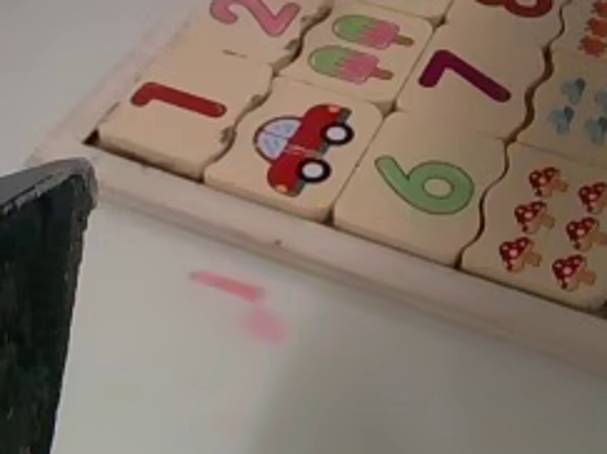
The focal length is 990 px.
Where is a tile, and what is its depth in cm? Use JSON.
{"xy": [425, 173], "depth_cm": 20.7}
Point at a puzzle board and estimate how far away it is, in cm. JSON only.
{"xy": [448, 123], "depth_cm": 21.9}
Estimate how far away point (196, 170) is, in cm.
20.6
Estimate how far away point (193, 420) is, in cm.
16.3
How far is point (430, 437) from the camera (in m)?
0.16
